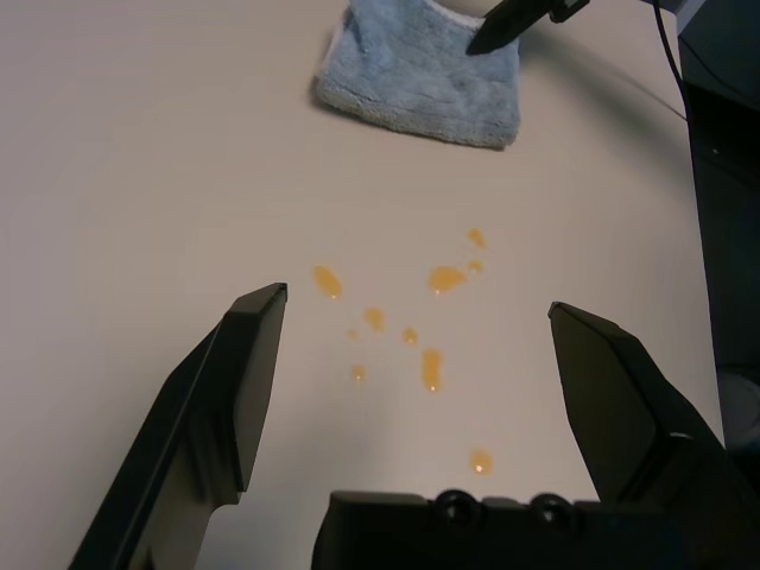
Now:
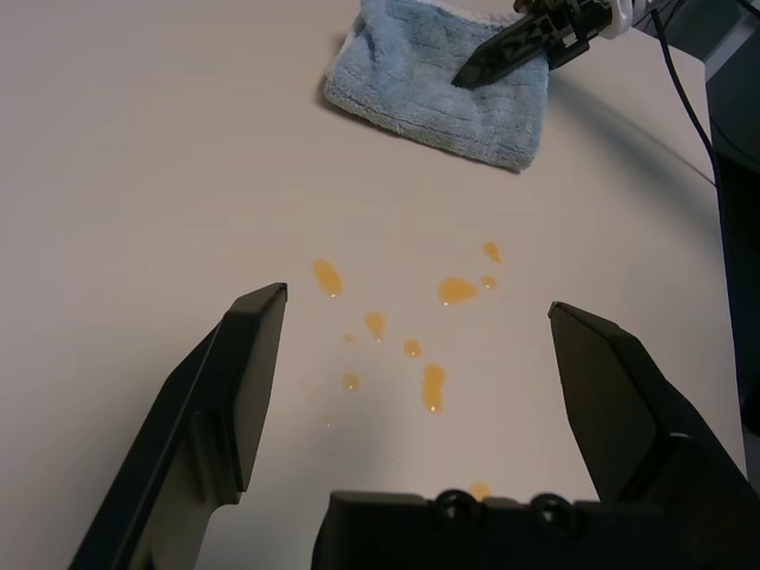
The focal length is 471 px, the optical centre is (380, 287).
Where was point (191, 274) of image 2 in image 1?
[218, 271]
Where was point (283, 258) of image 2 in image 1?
[297, 247]
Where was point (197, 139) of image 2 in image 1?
[205, 146]
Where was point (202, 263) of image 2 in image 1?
[226, 259]
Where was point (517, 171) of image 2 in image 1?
[502, 148]
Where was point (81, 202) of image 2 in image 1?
[111, 215]
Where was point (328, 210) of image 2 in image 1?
[332, 200]
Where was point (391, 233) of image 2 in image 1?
[391, 215]
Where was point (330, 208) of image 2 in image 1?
[334, 197]
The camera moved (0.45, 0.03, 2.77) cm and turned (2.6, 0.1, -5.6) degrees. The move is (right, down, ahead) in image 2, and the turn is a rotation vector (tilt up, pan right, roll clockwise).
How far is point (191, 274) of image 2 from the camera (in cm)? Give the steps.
Match in image 1: (218, 271)
Lens distortion: small
Without the rotation = (218, 271) rotated by (-2.6, -0.1, 5.6) degrees = (219, 277)
Disparity in x = 219 - 191 = 28 px
Pixels from centre = 219 - 380 = -161 px
Depth = (focal length * move right - pixels from centre * move ahead) / disparity = (471 * 0.45 - (-161) * 2.77) / 28 = (211.95 - (-445.97)) / 28 = 657.92 / 28 = 23.5 cm
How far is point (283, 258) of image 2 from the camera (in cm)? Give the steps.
Match in image 1: (297, 247)
Lens distortion: small
Without the rotation = (297, 247) rotated by (-2.6, -0.1, 5.6) degrees = (300, 261)
Disparity in x = 300 - 283 = 17 px
Pixels from centre = 300 - 380 = -80 px
Depth = (focal length * move right - pixels from centre * move ahead) / disparity = (471 * 0.45 - (-80) * 2.77) / 17 = (211.95 - (-221.6)) / 17 = 433.55 / 17 = 25.5 cm
